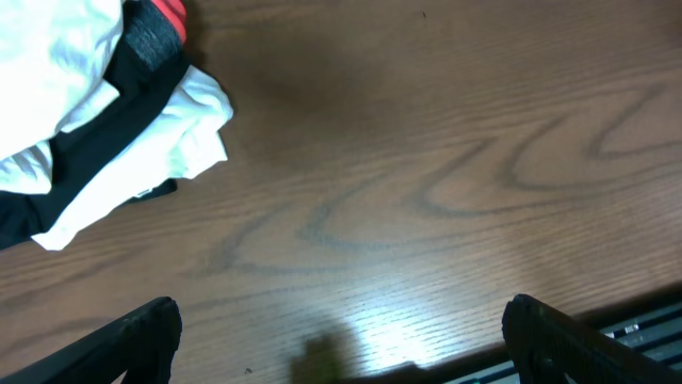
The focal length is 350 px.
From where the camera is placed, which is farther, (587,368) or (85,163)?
(85,163)

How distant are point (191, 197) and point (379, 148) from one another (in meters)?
0.19

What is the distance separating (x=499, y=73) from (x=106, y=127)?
1.200 ft

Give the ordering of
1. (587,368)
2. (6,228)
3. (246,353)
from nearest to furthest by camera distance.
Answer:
(587,368)
(6,228)
(246,353)

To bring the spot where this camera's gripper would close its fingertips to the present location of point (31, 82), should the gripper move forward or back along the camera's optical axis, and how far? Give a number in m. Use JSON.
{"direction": "forward", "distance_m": 0.111}

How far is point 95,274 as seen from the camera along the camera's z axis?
0.34 meters

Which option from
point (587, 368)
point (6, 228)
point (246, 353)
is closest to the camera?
point (587, 368)

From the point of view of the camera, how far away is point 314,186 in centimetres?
34.7

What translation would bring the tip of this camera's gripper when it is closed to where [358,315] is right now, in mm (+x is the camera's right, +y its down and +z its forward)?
(16, 88, 248)

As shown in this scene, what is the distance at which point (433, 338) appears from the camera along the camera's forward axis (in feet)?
1.13

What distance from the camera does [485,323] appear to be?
34.7 centimetres

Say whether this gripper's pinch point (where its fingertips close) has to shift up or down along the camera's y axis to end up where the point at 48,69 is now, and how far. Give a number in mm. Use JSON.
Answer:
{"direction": "up", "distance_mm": 109}

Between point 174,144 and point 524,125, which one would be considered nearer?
point 174,144

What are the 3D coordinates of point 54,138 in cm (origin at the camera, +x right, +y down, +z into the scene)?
(-20.6, -3.9, 24.5)

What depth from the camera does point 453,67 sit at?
35.7 centimetres

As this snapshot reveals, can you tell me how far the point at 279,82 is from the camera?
351 mm

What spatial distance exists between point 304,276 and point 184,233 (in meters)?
0.13

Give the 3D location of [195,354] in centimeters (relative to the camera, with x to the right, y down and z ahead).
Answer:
(-14.5, 15.9, 33.6)

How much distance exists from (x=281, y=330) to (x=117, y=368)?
28.9 cm

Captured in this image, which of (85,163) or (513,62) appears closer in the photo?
(85,163)

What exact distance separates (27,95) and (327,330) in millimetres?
294

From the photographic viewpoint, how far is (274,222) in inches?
13.56

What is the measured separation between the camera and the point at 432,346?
344mm

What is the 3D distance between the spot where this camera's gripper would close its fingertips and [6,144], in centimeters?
23.1

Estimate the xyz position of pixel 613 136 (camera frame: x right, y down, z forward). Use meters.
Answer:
(0.284, -0.059, 0.360)

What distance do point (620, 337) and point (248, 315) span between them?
36.7 cm

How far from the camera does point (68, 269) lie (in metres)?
0.34
